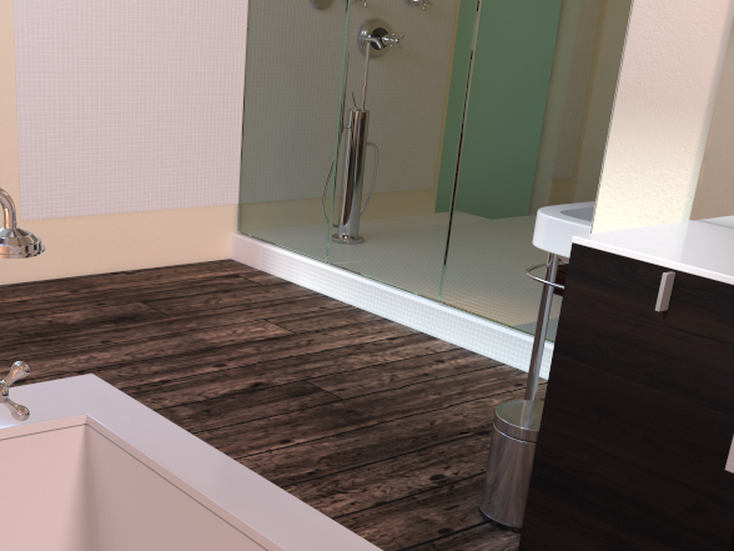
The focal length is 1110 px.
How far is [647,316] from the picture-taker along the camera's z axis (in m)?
1.83

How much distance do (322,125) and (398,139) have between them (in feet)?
1.51

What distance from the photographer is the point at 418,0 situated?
4.16 meters

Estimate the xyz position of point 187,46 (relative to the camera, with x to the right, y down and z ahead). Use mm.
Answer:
(-763, -964, 4790)

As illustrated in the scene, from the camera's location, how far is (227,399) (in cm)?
342

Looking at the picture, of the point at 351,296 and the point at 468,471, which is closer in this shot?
the point at 468,471

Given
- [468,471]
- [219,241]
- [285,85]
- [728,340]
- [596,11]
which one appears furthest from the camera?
[219,241]

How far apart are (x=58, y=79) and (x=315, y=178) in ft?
3.63

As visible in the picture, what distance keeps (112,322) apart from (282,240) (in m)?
1.07

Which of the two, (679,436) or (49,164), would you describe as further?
(49,164)

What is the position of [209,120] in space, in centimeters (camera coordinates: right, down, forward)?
(-70, -68, 495)

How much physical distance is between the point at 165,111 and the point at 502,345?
1.83 meters

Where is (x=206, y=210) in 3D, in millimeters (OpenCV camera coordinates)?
(-731, -293, 5064)

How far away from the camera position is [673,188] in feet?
7.25

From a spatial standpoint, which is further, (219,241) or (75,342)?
(219,241)

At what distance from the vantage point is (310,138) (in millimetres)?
4710

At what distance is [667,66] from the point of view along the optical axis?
2202 mm

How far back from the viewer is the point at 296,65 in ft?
15.5

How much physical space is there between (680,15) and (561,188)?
159 centimetres

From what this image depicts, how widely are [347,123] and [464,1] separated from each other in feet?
2.47

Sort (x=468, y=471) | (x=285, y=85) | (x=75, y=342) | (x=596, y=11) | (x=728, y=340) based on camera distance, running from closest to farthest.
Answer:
(x=728, y=340) < (x=468, y=471) < (x=596, y=11) < (x=75, y=342) < (x=285, y=85)

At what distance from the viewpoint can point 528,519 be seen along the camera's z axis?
6.86 ft

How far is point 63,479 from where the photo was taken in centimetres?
147
